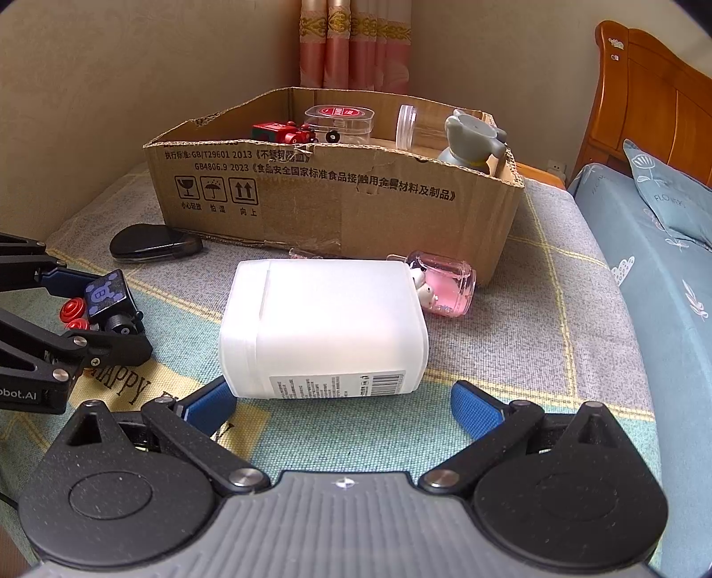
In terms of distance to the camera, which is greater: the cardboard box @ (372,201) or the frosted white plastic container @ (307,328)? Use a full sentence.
Seen from the camera, of the cardboard box @ (372,201) and the frosted white plastic container @ (307,328) the further one is the cardboard box.
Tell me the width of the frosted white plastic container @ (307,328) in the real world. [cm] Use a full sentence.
To fit around the frosted white plastic container @ (307,328), the fingers should spread 5.8 centimeters.
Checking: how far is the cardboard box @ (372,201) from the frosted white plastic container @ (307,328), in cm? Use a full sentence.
A straight line from the cardboard box @ (372,201) to the frosted white plastic container @ (307,328) would be 9.0 centimeters long.
